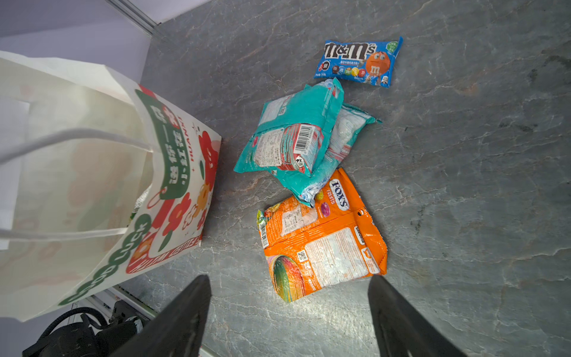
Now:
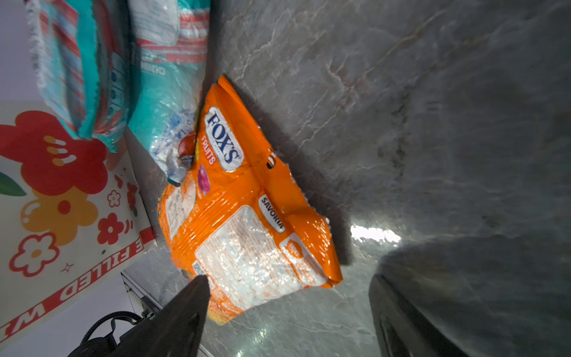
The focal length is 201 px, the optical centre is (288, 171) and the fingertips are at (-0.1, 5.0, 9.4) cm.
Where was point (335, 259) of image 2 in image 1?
[385, 262]
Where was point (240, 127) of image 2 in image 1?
[349, 193]
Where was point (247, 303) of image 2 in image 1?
[329, 280]
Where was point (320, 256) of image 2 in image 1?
[379, 259]
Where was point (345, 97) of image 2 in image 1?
[401, 200]
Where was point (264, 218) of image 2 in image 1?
[355, 236]
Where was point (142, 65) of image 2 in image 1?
[325, 156]
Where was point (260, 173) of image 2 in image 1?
[356, 216]
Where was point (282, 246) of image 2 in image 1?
[362, 251]
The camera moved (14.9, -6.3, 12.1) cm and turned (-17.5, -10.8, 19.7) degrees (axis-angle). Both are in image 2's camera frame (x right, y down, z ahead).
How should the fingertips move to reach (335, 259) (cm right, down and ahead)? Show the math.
Same point in image 1: (385, 262)
Lens distortion: small
With the camera's turn undone = (385, 262) rotated by (17.5, 10.8, -19.7) degrees = (445, 157)
Shift in x = 445 - 335 = 110 px
Pixels from centre = 445 - 288 = 157 px
Depth = (focal length · move right - pixels from centre · move ahead) / shift = (201 · 14.9 - 157 · 12.1) / 110 = (2994.9 - 1899.7) / 110 = 1095.2 / 110 = 10.0 cm
Right of the camera ≈ 2.3 cm
Down from the camera ≈ 4.1 cm
From the fingertips = (right, down, depth) - fingertips = (2.3, 4.1, 10.0) - (-0.1, 5.0, 9.4) = (2.4, -0.9, 0.6) cm
Between the fingers? maybe
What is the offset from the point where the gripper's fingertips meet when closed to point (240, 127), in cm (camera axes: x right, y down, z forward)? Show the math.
Same point in image 1: (349, 193)
Lens distortion: small
With the camera's turn undone = (349, 193) rotated by (17.5, 10.8, -19.7) degrees = (389, 100)
Shift in x = 389 - 240 = 149 px
Pixels from centre = 389 - 288 = 101 px
Depth = (focal length · move right - pixels from centre · move ahead) / shift = (201 · 14.9 - 101 · 12.1) / 149 = (2994.9 - 1222.1) / 149 = 1772.8 / 149 = 11.9 cm
Right of the camera = (x - centre x) · depth / focal length = (240 - 288) · 11.9 / 201 = -2.8 cm
Down from the camera = (y - centre y) · depth / focal length = (127 - 171) · 11.9 / 201 = -2.6 cm
From the fingertips = (right, down, depth) - fingertips = (-2.8, -2.6, 11.9) - (-0.1, 5.0, 9.4) = (-2.7, -7.6, 2.5) cm
Between the fingers? no
